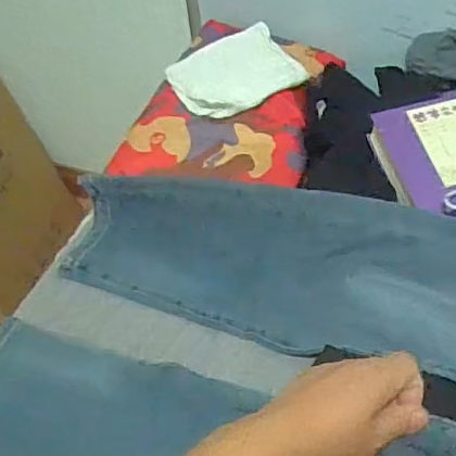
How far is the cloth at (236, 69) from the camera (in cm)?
75.3
